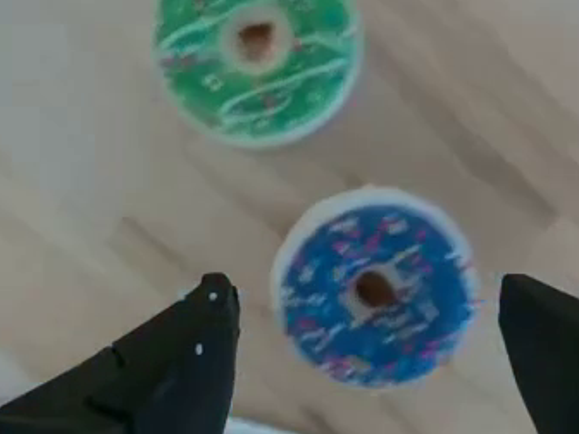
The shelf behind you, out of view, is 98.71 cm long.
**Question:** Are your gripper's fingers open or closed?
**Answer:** They're open

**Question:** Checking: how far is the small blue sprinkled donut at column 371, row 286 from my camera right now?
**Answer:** I'd estimate 0.131m.

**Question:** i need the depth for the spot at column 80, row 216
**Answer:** Its depth is about 0.154m.

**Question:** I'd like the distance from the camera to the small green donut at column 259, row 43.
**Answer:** Estimated at 0.127m.

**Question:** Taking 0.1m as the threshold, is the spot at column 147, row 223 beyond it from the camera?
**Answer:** yes

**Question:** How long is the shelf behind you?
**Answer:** 98.71 cm

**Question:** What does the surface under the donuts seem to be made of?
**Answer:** It seems to be made of light-coloured wood.

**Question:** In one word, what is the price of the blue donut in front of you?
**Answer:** Unknown

